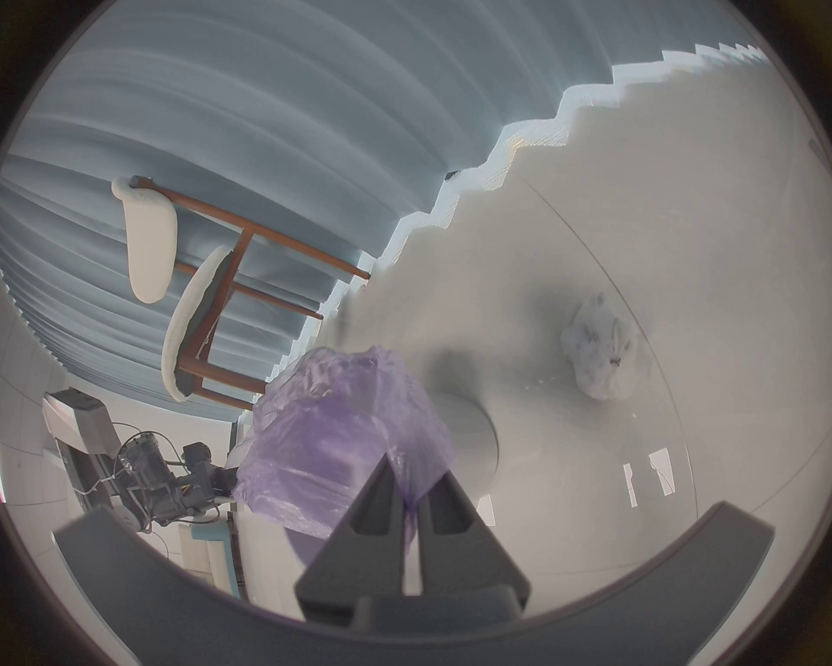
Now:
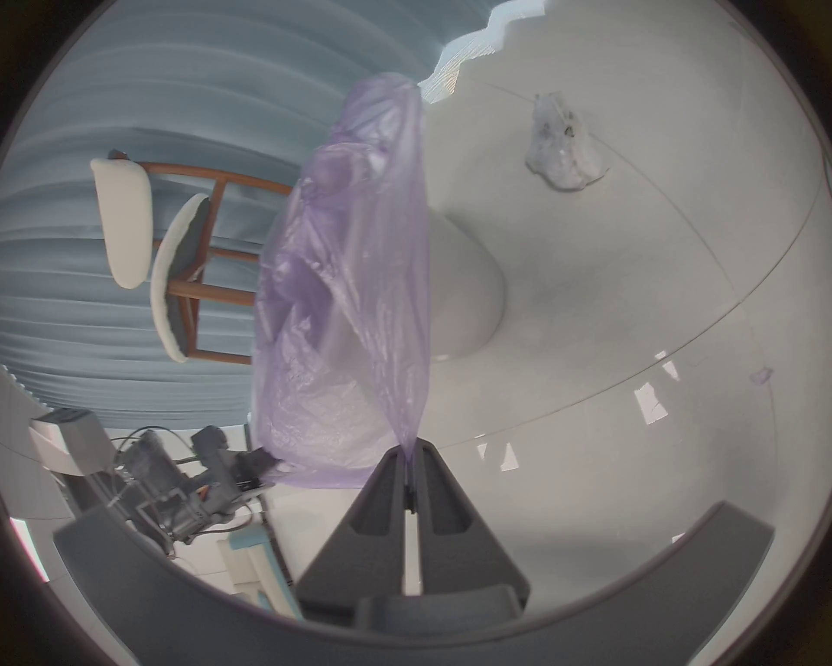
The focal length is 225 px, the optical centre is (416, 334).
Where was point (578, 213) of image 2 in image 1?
[590, 424]
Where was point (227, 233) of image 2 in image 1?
[250, 272]
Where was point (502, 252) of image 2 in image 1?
[505, 430]
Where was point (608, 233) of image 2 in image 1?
[609, 457]
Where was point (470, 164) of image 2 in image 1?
[501, 309]
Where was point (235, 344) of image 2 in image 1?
[241, 363]
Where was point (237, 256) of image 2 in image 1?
[256, 296]
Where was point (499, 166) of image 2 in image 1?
[530, 327]
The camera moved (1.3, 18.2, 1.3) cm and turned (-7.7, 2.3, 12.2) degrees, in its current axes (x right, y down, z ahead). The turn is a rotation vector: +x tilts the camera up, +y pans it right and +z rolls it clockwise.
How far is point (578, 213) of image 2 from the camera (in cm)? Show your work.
In image 1: (590, 424)
Lens distortion: too large to triangulate
Depth by eye ≈ 22.1 cm
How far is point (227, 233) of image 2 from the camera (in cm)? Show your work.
In image 1: (250, 272)
Lens distortion: too large to triangulate
Depth by eye ≈ 60.0 cm
